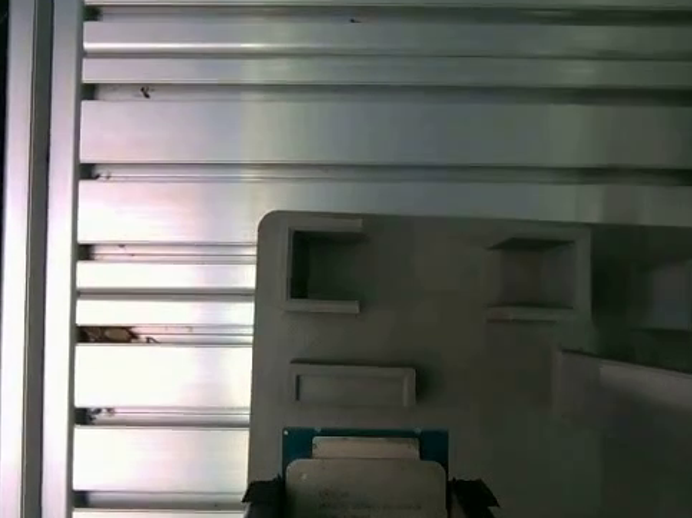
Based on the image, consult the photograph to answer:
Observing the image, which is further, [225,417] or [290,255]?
[225,417]

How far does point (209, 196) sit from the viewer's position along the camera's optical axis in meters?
0.275

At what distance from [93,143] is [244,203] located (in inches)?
3.16

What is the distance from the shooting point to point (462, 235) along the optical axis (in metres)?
0.270

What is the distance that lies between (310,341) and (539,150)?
144 mm

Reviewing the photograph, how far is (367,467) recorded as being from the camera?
5.65 inches

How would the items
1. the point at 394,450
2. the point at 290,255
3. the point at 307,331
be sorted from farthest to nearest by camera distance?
the point at 307,331, the point at 290,255, the point at 394,450

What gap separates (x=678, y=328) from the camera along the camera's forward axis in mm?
235

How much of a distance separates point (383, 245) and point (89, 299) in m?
0.145

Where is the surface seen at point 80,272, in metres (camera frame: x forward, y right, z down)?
(0.272, -0.129, 0.007)

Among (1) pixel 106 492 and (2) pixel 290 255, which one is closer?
(2) pixel 290 255

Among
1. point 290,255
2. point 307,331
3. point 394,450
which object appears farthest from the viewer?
point 307,331

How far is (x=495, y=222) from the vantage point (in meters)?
0.271

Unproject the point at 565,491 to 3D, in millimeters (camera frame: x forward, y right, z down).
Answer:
(262, 103, 109)

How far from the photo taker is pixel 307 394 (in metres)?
0.252

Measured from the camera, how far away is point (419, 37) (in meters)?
0.284

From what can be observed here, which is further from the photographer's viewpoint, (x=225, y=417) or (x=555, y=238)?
(x=225, y=417)

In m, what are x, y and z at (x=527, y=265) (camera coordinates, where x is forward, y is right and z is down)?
(0.269, 0.086, 0.003)

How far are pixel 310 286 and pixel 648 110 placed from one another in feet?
0.613

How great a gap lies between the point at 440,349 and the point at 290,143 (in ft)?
0.402

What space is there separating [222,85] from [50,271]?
0.406 ft

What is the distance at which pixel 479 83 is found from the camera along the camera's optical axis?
11.13 inches

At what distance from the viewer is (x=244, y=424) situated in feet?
0.876
